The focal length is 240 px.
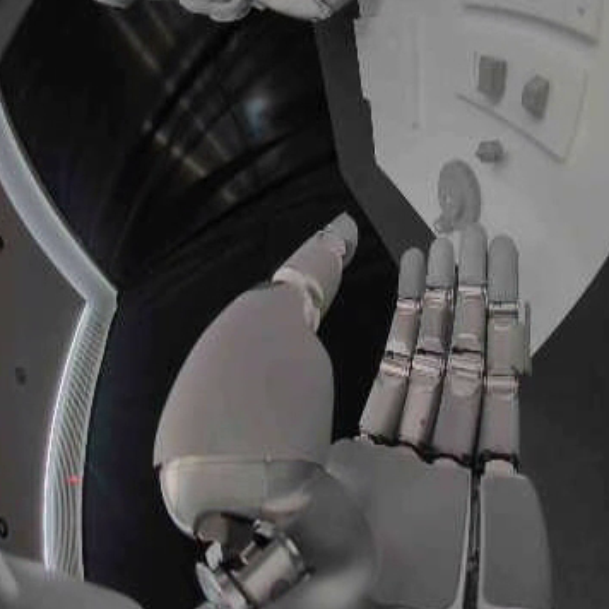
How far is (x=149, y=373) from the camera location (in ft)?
3.42

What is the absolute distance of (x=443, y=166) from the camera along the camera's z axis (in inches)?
6.98

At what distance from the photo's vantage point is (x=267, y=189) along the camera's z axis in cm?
126.7

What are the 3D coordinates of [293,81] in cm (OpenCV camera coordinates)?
(-8.6, -82.6, 91.3)

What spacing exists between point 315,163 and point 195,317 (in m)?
0.87

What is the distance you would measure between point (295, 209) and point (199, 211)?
0.62m

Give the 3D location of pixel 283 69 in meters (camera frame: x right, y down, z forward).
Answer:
(-0.135, -0.853, 0.876)

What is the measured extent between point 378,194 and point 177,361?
0.99 m

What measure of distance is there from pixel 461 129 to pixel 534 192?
0.08 metres

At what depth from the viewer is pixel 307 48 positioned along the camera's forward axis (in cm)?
81.8

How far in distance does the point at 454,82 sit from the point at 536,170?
0.300 ft

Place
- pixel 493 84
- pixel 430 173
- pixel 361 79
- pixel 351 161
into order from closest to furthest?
pixel 493 84 < pixel 430 173 < pixel 361 79 < pixel 351 161

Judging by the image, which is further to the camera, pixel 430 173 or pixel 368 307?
pixel 368 307

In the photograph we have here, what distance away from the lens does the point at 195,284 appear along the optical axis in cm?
117.0

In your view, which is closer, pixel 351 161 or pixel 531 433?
pixel 531 433

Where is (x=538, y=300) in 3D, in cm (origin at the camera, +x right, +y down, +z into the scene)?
(17.6, -0.4, 12.0)

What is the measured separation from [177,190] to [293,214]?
0.72m

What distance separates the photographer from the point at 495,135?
11.5 centimetres

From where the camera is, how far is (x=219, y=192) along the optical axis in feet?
4.11

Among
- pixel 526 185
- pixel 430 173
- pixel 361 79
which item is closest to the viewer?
pixel 526 185

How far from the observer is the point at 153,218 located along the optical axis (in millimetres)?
1301

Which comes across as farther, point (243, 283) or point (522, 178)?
point (243, 283)

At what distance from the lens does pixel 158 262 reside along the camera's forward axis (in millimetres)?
1481
